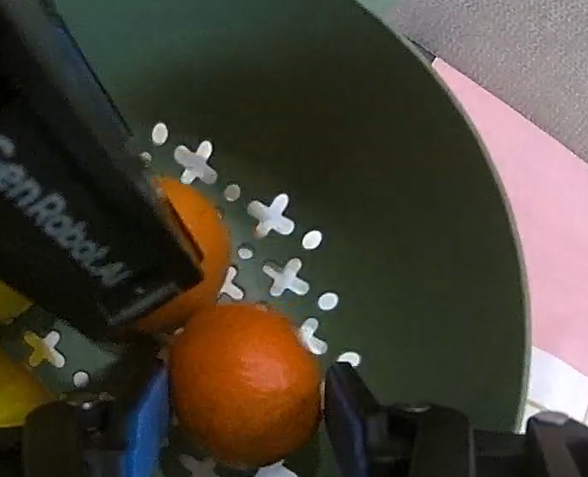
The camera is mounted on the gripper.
Query: distance from camera to the colander floor at (x=286, y=279), in centimeters? Format: JSON
Result: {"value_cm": 19.6}
Query: What is the direct line distance between the colander floor at (x=286, y=279) and the spot at (x=497, y=473), in centimeters? Format: JSON
Result: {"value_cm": 11.2}
Query: Which is farther away in this picture, the spot at (x=553, y=8) or the spot at (x=344, y=313)? Format: JSON
Result: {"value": "spot at (x=553, y=8)"}
